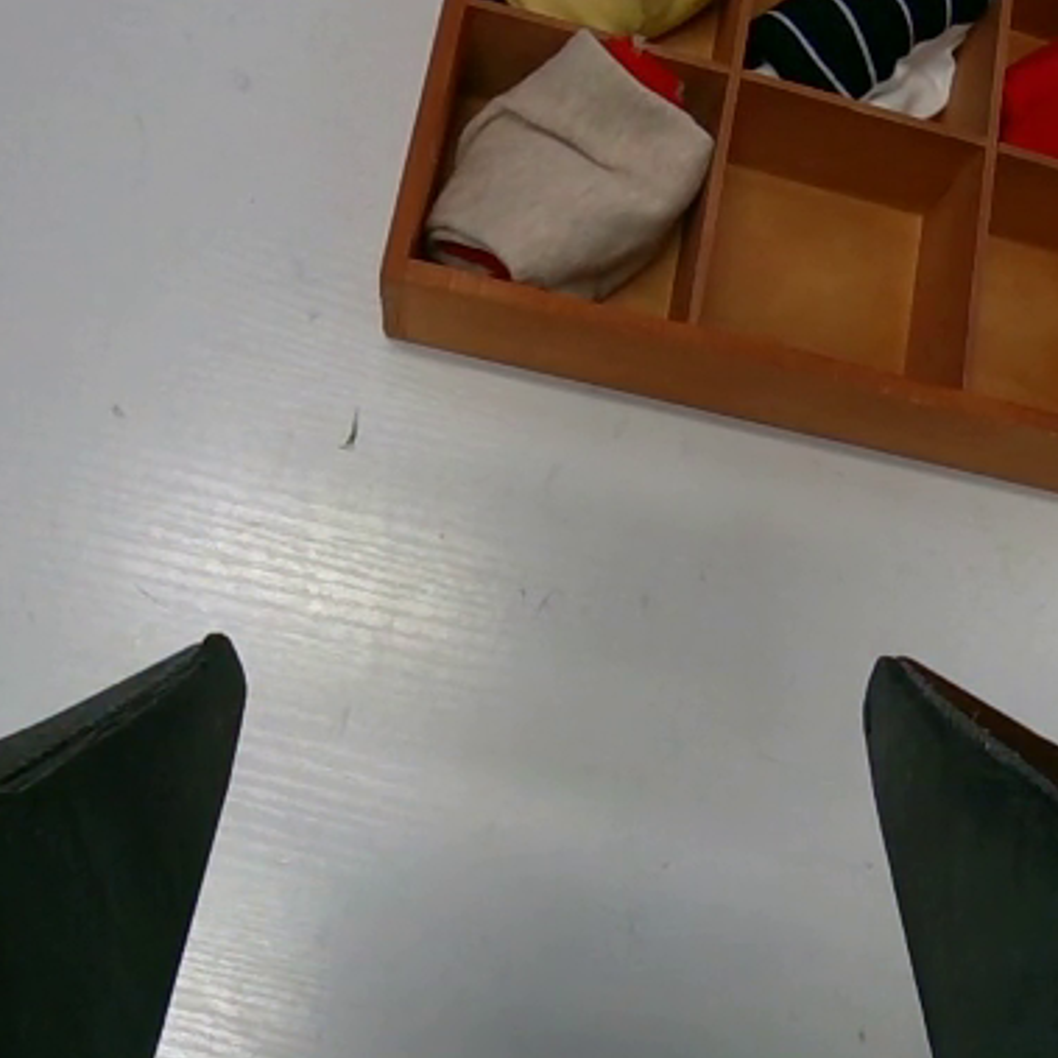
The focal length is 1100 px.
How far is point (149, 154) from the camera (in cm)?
34.4
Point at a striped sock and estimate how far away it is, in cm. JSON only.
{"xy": [838, 34], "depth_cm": 34.1}
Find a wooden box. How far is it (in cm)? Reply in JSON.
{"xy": [950, 288], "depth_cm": 34.6}
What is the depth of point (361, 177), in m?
0.354
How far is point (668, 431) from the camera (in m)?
0.356
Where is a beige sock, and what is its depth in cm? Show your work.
Pixel: (579, 168)
Endpoints: (479, 117), (650, 261)
Apparent size = √((650 - 479)² + (261 - 117)²) = 224 px
Real size ≈ 6.6 cm
Depth = focal length · real size / apparent size = 1100 · 6.6 / 224 = 32.4 cm
